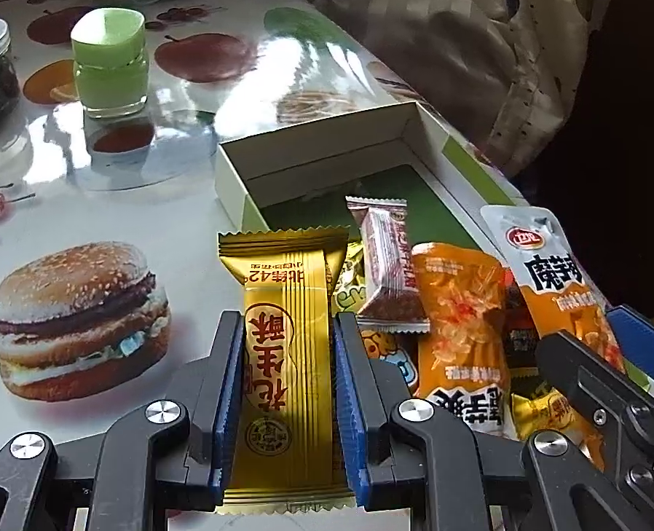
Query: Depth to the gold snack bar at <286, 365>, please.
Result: 108 millimetres
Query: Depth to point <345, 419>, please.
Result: 90 millimetres
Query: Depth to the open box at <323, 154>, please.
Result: 278 millimetres
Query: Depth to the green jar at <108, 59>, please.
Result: 233 millimetres
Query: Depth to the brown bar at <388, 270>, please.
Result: 195 millimetres
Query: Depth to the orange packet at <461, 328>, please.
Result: 198 millimetres
